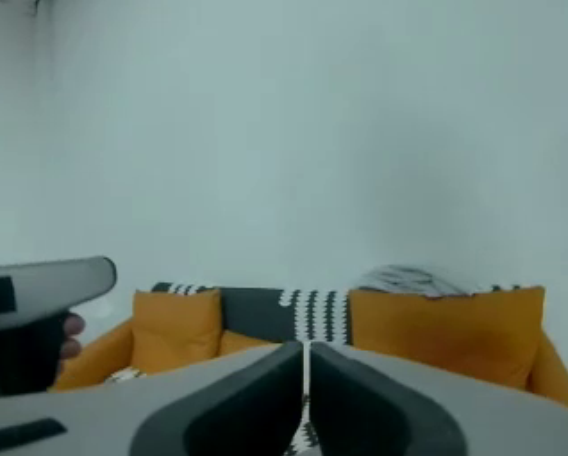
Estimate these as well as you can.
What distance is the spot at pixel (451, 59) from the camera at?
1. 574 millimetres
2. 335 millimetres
1
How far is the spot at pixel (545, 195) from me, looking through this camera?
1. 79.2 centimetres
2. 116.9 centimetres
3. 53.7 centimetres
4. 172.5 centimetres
3
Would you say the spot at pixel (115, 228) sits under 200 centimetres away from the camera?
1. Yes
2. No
1
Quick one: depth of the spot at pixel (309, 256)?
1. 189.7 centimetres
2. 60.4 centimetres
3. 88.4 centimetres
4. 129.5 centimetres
3
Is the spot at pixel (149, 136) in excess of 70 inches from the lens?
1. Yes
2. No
2
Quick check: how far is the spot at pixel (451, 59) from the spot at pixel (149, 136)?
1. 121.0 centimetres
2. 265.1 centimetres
1
